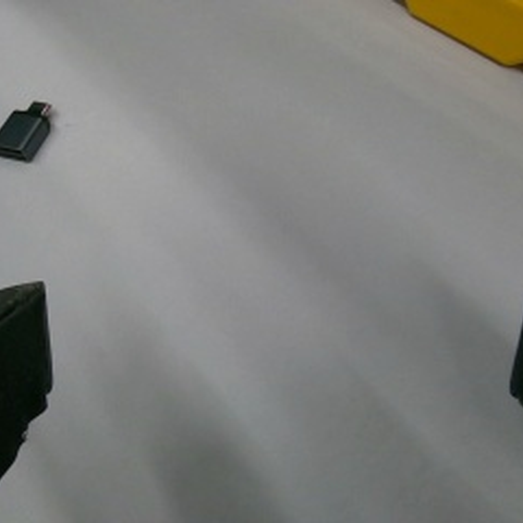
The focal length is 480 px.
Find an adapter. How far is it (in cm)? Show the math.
Location: (22, 136)
Edge pixels: (8, 119), (42, 142)
Apparent size = sqrt((42 - 8)^2 + (142 - 119)^2) = 41 px
Actual size: about 1.5 cm
Distance = focal length * actual size / apparent size = 480 * 1.5 / 41 = 17.6 cm
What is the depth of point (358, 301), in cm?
14.2
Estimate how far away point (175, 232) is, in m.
0.156
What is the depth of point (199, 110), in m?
0.185
